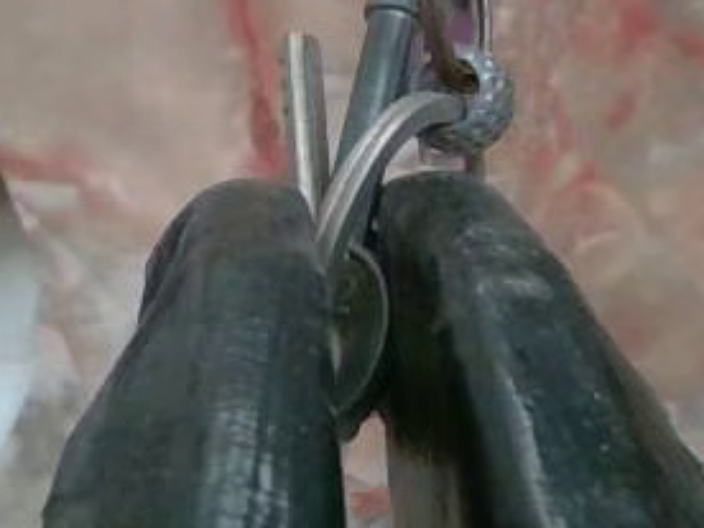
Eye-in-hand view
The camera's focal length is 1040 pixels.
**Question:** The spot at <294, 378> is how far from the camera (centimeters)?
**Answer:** Maybe 6.4 centimeters.

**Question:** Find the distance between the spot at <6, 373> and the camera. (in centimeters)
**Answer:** Its depth is about 121.0 centimeters.

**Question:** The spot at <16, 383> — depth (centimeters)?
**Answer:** The depth is 120.0 centimeters.

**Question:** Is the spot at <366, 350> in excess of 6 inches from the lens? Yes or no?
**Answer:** no

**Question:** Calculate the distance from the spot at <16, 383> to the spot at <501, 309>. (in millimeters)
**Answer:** ~1209 millimeters

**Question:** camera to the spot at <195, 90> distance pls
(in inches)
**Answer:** Approximately 20.2 inches.

